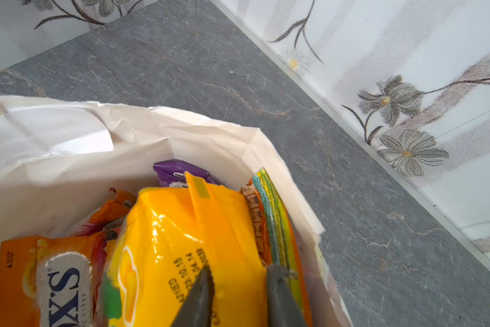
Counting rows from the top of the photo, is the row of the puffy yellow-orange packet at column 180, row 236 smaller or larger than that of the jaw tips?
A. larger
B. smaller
B.
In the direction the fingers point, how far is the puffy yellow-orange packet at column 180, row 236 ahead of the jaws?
1.0 centimetres.
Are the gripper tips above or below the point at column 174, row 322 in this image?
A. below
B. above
B.
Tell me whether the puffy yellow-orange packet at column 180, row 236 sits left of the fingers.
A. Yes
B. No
A.
